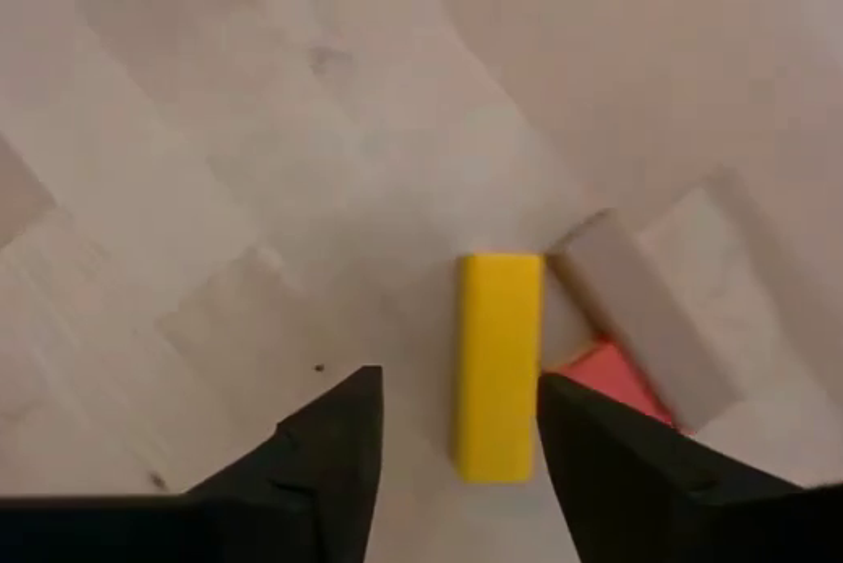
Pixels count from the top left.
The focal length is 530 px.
If the arm must stay on the far side of the tan block @ (642, 318) from the yellow block @ (498, 361), which side of the tan block @ (642, 318) should it be on, left or right?
A) left
B) right
B

For a viewer looking at a mirror reflection of this photo, which item sits on the right-hand side, the yellow block @ (498, 361) or the tan block @ (642, 318)?
A) the tan block
B) the yellow block
B

